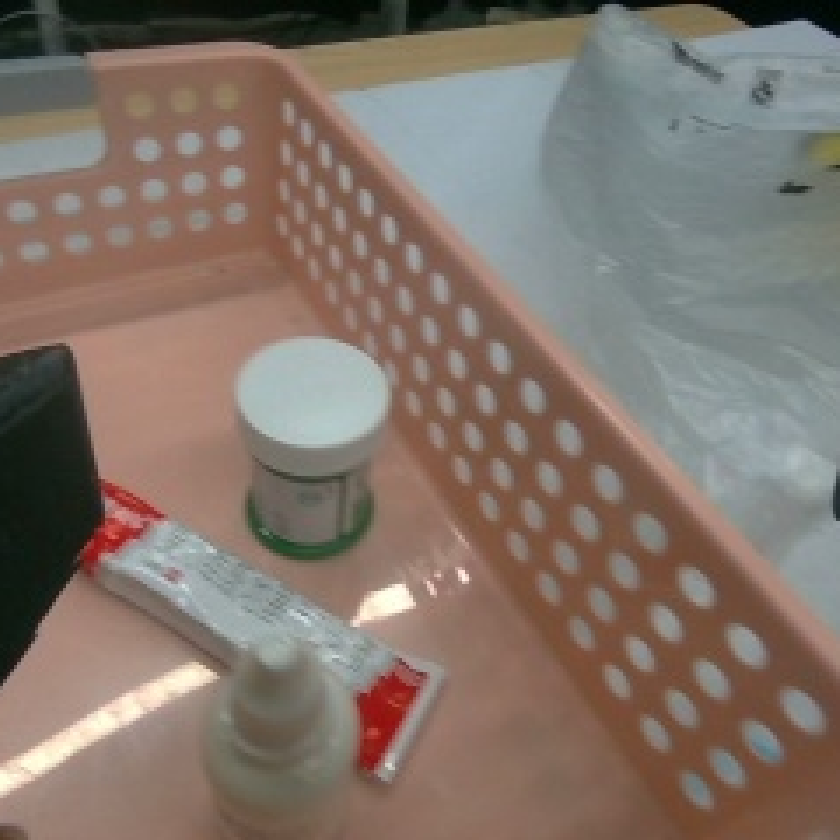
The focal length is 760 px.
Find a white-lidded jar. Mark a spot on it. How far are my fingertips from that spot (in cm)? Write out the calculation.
Where the fingertips would meet: at (465, 387), depth ≈ 10.8 cm
White-lidded jar: at (309, 383), depth ≈ 20.1 cm
Ahead = object depth - fingertip depth = 20.1 - 10.8 = 9.3 cm
Right of the fingertips ≈ -3.7 cm
Down from the fingertips ≈ -0.5 cm
Straight-line distance = sqrt(ahead^2 + right^2 + down^2) = sqrt(9.3^2 + (-3.7)^2 + (-0.5)^2) = 10.0 cm
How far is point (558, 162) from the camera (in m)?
0.386
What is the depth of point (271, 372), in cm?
20.1
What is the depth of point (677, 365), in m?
0.306
